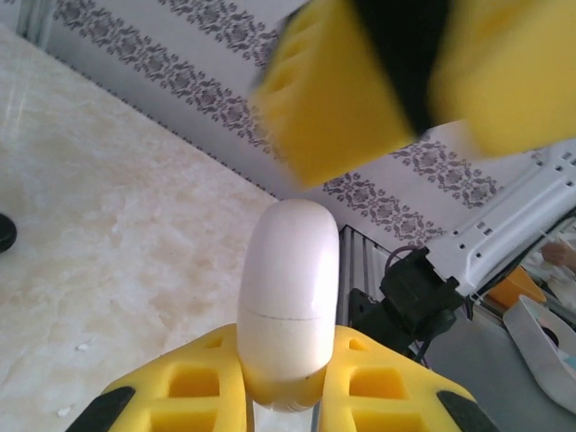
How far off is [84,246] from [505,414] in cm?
61.8

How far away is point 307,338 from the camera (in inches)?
2.68

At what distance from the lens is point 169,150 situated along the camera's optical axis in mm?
617

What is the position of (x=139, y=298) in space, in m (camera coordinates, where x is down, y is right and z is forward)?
(0.081, -0.146, 0.356)

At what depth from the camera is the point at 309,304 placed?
0.226 ft

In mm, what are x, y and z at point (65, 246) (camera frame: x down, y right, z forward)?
(30, -220, 355)

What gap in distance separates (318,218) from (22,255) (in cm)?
34.9

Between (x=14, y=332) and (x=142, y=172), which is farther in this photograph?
(x=142, y=172)

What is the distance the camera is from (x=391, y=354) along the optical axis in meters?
0.075

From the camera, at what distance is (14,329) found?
0.894ft

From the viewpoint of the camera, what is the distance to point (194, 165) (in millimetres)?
621

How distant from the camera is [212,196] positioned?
1.887 ft

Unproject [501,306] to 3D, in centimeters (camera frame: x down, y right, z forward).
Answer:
(21.3, 50.4, 86.4)

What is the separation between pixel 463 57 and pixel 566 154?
1.372ft

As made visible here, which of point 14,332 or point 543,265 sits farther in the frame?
point 543,265

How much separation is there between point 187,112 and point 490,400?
0.724m

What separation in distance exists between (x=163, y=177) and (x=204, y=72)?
0.264m

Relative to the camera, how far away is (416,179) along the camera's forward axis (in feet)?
2.326

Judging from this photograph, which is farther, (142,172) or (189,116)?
(189,116)

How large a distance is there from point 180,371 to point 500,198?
0.424 metres

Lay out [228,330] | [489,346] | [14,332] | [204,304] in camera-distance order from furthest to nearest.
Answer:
[489,346]
[204,304]
[14,332]
[228,330]

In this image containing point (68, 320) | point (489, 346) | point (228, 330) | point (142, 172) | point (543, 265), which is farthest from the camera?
point (543, 265)

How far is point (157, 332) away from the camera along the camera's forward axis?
13.33 inches
